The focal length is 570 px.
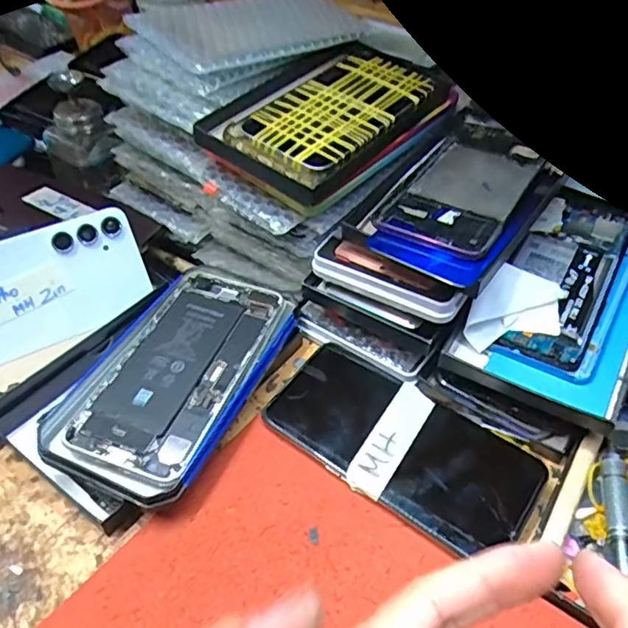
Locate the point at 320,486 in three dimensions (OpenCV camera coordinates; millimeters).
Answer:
(4, 99, 328)

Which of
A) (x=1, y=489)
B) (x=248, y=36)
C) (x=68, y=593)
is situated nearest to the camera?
(x=68, y=593)

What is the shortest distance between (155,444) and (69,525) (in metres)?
0.065

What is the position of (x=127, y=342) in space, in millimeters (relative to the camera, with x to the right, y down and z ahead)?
(-121, 19, 371)

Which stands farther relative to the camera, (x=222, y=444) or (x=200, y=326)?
(x=200, y=326)

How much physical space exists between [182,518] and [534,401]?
0.221m

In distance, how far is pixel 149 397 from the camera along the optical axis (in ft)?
1.122

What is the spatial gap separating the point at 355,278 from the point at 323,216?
47 millimetres

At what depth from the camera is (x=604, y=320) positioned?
364mm

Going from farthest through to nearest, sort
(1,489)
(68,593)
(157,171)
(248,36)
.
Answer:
(157,171) → (248,36) → (1,489) → (68,593)

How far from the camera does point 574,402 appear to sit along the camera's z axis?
335mm

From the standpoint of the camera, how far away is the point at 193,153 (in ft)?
1.256

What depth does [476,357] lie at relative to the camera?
1.172ft

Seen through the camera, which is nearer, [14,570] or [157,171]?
[14,570]

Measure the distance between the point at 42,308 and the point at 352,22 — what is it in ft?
0.998

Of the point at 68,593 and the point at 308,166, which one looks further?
the point at 308,166

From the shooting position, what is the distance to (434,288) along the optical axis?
34.6 centimetres

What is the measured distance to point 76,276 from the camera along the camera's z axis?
15.01 inches

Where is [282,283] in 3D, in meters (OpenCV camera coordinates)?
(-0.023, -0.022, 0.413)

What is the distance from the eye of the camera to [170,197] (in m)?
0.429

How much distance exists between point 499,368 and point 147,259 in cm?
26.4

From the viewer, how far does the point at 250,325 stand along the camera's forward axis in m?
0.381

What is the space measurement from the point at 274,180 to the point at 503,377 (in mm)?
186
